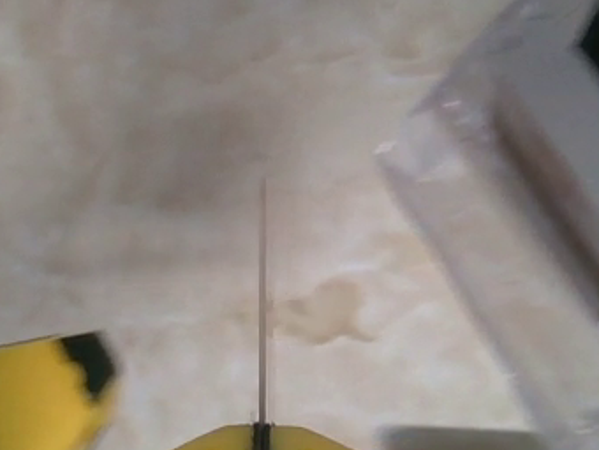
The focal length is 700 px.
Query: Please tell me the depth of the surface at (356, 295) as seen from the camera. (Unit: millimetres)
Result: 282 millimetres
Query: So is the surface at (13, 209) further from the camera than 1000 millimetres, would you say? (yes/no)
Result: no
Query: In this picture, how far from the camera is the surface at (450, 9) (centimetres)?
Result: 24.6 centimetres
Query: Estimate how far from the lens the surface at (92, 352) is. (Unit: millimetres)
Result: 205 millimetres
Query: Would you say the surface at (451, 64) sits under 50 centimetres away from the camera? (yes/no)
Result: yes
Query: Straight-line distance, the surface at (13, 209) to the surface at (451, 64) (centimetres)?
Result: 34.8 centimetres
